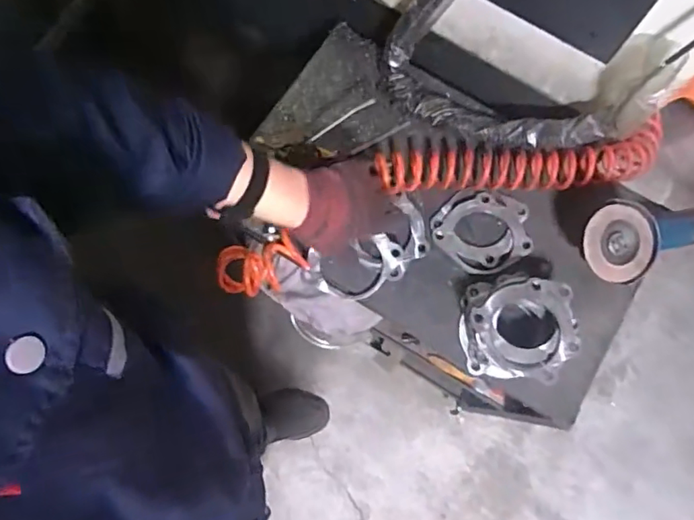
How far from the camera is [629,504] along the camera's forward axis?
51.23 inches

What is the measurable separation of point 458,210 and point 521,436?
83.1 centimetres

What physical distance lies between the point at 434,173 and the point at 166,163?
404 mm

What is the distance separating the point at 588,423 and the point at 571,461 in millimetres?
106

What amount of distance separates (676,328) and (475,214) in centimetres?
98.3

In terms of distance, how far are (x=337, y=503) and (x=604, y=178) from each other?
40.11 inches

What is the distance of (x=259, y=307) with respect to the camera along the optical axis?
1285 millimetres

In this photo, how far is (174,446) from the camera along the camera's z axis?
13.02 inches

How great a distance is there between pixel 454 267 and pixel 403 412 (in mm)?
705

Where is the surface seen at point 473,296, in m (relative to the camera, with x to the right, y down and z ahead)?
(0.178, 0.051, 0.737)

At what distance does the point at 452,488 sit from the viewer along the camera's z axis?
134.6cm

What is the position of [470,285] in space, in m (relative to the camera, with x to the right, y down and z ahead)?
(0.175, 0.037, 0.743)

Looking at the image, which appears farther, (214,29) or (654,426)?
(654,426)

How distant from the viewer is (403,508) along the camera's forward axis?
1.317 m

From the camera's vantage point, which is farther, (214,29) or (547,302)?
(214,29)

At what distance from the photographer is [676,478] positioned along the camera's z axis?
1.295 metres

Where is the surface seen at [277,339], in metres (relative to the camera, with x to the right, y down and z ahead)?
(-0.166, 0.192, 1.302)

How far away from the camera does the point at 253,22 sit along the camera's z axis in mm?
1031

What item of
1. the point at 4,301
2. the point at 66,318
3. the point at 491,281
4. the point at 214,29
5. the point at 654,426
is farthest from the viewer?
the point at 654,426

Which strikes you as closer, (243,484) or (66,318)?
(66,318)

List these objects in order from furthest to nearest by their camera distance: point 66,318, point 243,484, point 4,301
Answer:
point 243,484 > point 66,318 > point 4,301

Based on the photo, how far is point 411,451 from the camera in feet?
4.373

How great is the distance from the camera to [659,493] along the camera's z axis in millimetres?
1296
